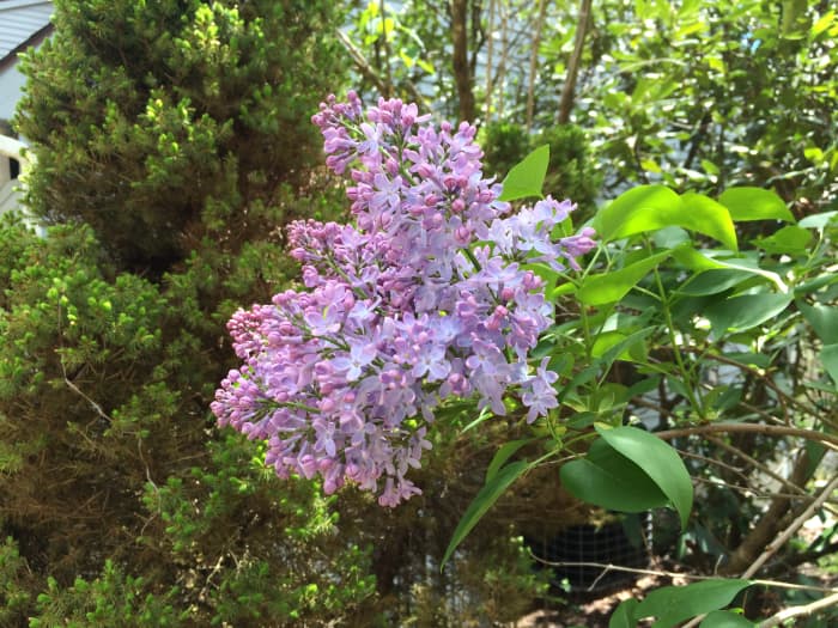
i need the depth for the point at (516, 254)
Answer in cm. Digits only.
51.4
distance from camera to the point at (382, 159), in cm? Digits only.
51.1
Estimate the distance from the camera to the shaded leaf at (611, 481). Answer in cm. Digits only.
53.0
